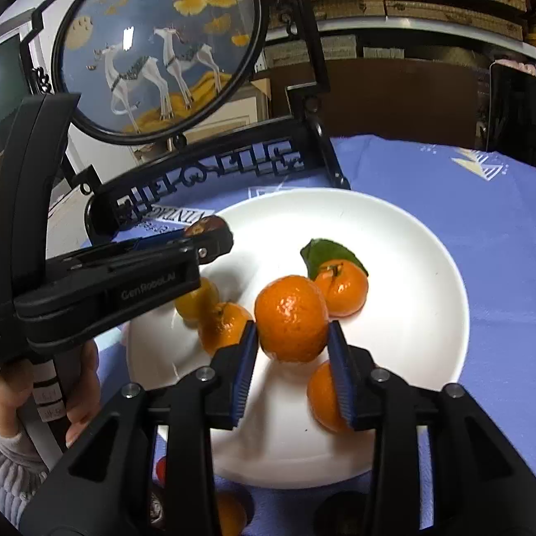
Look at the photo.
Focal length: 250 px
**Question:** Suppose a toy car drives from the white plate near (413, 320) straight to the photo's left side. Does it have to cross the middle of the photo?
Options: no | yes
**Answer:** yes

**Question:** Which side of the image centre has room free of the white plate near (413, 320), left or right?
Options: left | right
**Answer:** left

